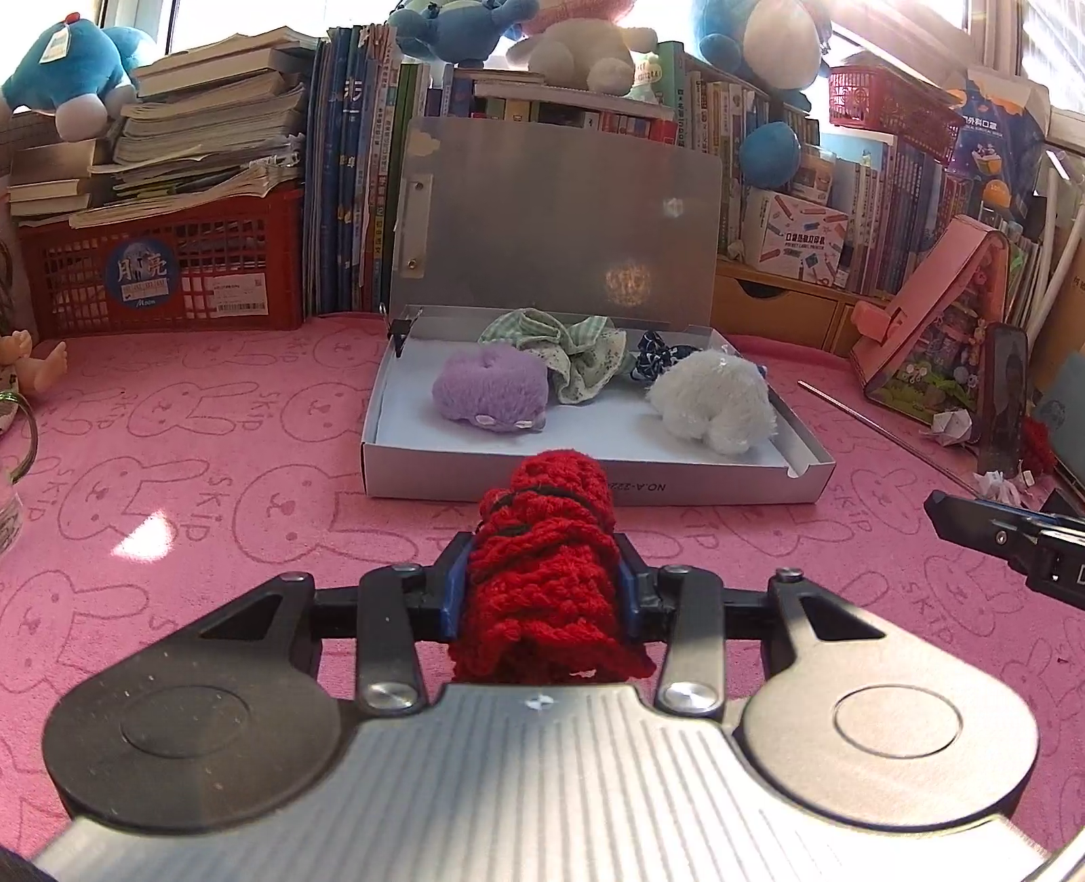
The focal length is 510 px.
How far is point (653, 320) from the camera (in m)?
0.483
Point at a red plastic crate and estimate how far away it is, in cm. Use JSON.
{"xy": [163, 272], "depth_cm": 39.0}
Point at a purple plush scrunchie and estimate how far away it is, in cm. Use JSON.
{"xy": [490, 395], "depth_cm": 32.5}
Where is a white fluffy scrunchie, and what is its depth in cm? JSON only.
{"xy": [713, 401], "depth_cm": 33.9}
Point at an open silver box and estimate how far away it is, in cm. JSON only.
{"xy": [599, 431], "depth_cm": 35.5}
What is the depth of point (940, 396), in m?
0.445
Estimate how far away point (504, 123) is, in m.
0.417
